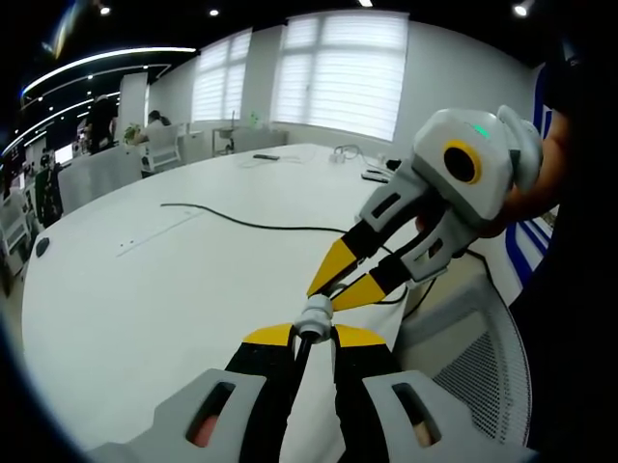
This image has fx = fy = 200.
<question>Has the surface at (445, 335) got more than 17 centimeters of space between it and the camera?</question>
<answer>yes</answer>
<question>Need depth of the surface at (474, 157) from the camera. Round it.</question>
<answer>8 centimeters</answer>
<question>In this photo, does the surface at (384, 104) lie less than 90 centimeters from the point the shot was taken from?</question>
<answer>no</answer>
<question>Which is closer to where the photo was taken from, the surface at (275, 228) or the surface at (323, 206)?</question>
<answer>the surface at (275, 228)</answer>
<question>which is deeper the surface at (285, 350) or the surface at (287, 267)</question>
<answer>the surface at (287, 267)</answer>
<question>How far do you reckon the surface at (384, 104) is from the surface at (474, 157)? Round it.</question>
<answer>254 centimeters</answer>
